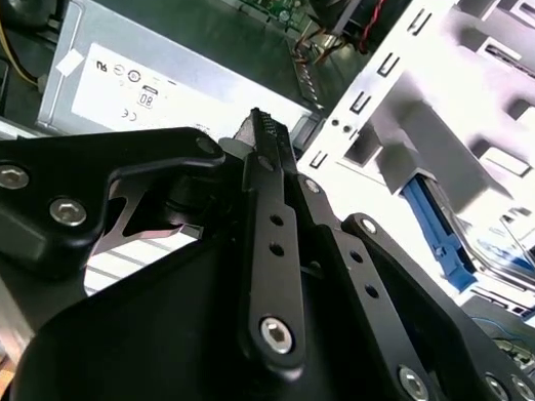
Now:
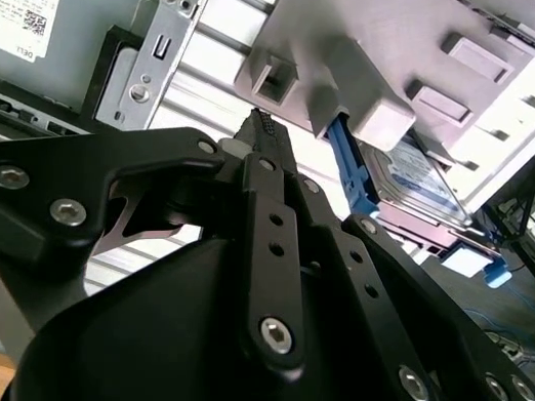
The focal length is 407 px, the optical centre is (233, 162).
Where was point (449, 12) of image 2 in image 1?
[519, 84]
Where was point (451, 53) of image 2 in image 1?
[519, 120]
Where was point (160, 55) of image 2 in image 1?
[314, 165]
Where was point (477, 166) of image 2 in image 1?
[529, 212]
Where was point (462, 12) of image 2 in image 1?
[532, 85]
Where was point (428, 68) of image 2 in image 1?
[496, 131]
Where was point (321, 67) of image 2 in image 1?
[395, 128]
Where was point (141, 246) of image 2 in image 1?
hidden
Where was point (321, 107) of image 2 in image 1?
[394, 164]
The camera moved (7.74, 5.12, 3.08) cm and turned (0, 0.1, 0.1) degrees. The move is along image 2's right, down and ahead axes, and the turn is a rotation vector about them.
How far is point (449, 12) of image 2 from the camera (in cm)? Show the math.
Same point in image 1: (519, 84)
Lens distortion: small
Corrected for the turn = (519, 84) rotated by (0, -0.1, -0.1) degrees = (518, 84)
Parallax in y = 84 − 12 = 72 px
Pixels from centre = 84 − 162 = -78 px
Depth = (focal length × move down − pixels from centre × move ahead) ÷ parallax = (407 × 5.12 − (-78) × 3.08) ÷ 72 = (2083.84 − (-240.24)) ÷ 72 = 2324.08 ÷ 72 = 32.3 cm
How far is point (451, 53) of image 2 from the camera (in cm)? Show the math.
Same point in image 1: (519, 120)
Lens distortion: small
Corrected for the turn = (519, 120) rotated by (0, -0.1, -0.1) degrees = (518, 120)
Parallax in x = 518 − 451 = 67 px
Pixels from centre = 518 − 233 = 285 px
Depth = (focal length × move right − pixels from centre × move ahead) ÷ parallax = (407 × 7.74 − 285 × 3.08) ÷ 67 = (3150.18 − 877.8) ÷ 67 = 2272.38 ÷ 67 = 33.9 cm
